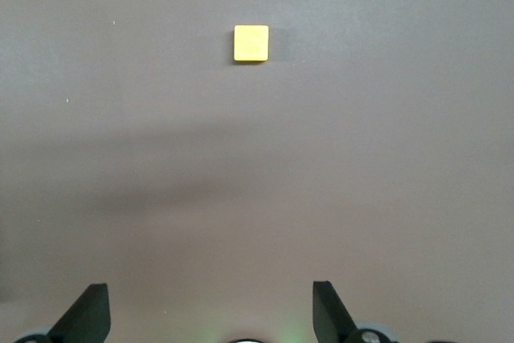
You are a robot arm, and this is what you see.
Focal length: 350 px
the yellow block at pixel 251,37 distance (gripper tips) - 42.4 cm
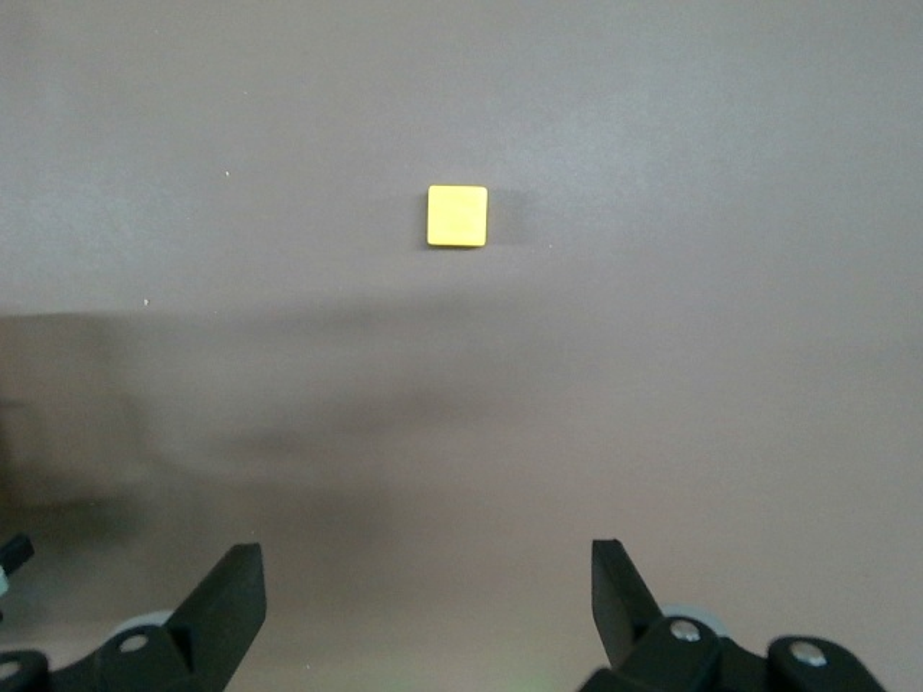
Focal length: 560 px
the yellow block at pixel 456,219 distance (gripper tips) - 35.9 cm
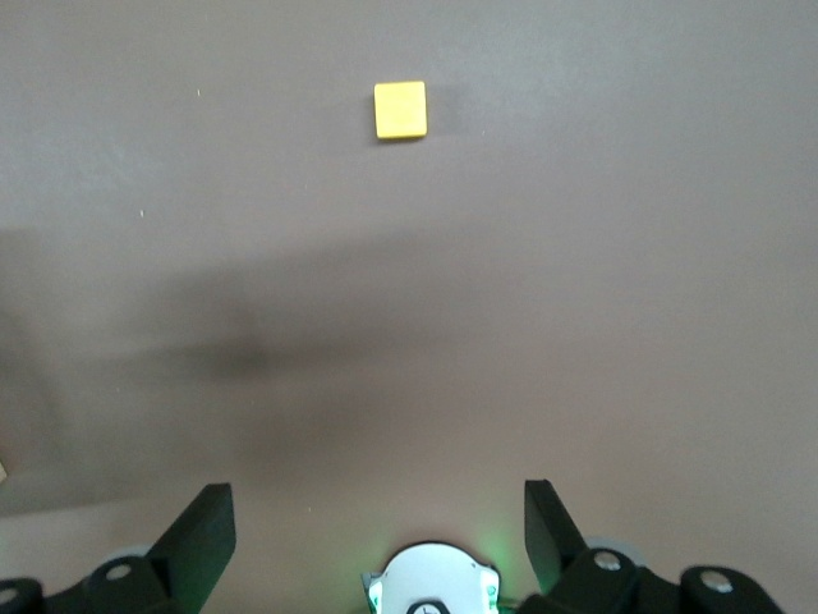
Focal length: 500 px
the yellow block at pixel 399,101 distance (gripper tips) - 41.8 cm
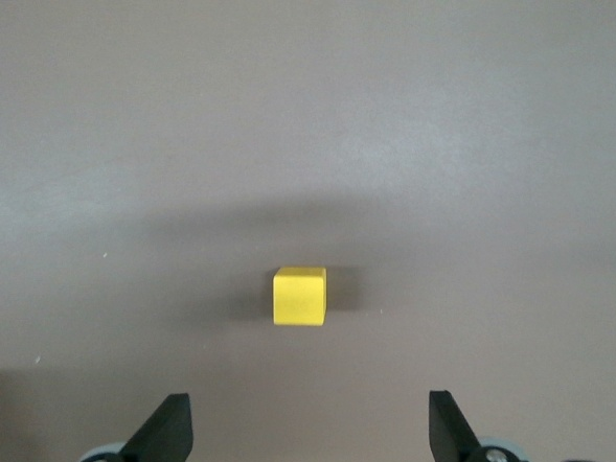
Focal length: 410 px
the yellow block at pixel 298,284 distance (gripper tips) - 23.7 cm
